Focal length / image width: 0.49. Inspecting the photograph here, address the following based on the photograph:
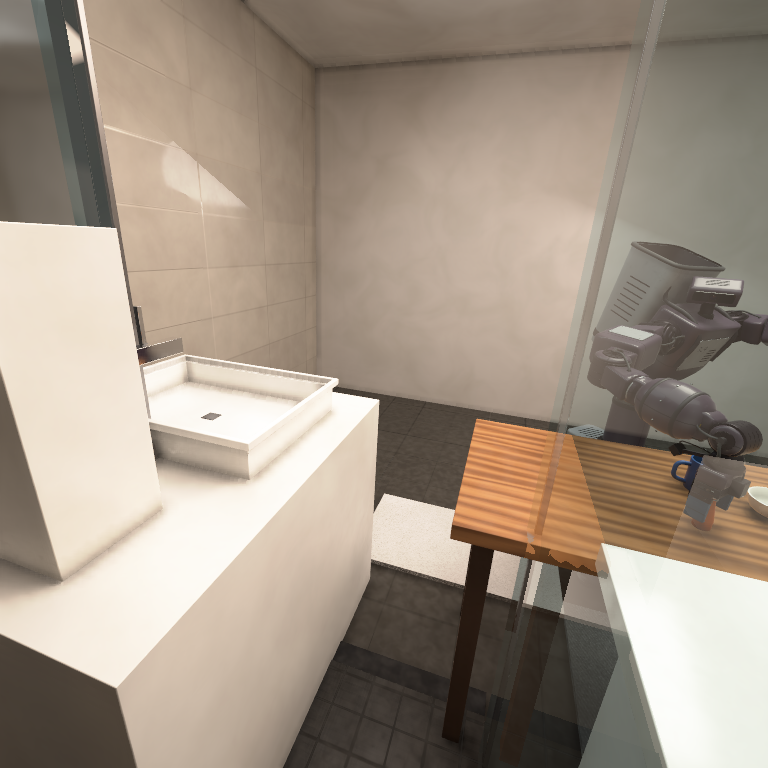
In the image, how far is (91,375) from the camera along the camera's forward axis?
622 mm

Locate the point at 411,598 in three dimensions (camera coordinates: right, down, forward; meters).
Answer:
(0.115, 0.898, 1.634)

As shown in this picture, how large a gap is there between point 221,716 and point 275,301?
2.733 meters

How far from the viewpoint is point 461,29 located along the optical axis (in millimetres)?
2452

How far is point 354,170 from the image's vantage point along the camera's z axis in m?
3.268

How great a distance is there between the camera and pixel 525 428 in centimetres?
133.8

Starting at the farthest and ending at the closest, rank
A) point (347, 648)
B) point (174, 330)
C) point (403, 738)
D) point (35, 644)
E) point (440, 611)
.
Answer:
point (174, 330)
point (440, 611)
point (347, 648)
point (403, 738)
point (35, 644)

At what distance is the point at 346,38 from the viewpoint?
2.638 m

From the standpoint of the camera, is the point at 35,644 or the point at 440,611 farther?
the point at 440,611

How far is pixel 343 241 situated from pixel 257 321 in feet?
3.776

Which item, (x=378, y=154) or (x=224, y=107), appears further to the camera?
(x=378, y=154)

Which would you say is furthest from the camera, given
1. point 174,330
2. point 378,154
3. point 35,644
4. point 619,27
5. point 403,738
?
point 378,154

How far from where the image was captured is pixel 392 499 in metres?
2.216

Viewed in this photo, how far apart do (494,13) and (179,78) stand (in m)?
1.805

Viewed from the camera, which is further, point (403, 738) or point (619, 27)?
point (619, 27)

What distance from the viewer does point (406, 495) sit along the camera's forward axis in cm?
230.5

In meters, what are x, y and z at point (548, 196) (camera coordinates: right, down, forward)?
(1.224, -1.396, 2.906)

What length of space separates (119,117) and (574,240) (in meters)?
2.874

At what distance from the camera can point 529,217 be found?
2986 millimetres

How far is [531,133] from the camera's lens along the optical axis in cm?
281.9

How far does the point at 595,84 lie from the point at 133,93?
2.787m

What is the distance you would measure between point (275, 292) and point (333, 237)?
0.837 m

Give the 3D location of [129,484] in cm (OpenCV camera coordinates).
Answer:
(-47.0, 18.5, 72.0)
